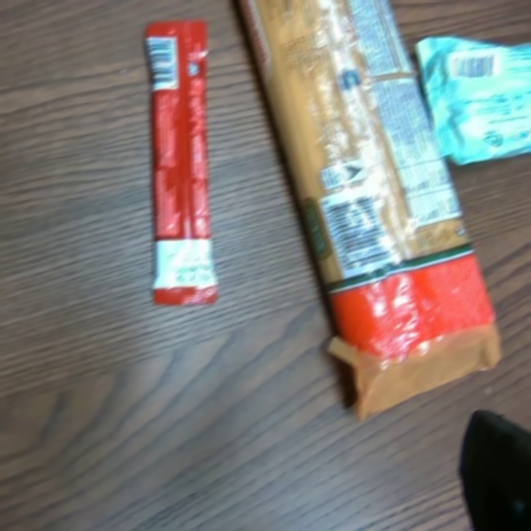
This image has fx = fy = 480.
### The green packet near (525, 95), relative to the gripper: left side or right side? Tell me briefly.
The answer is right.

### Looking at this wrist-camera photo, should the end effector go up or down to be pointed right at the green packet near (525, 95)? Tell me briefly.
In the picture, up.

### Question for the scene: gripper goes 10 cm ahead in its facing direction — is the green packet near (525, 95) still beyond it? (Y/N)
Y

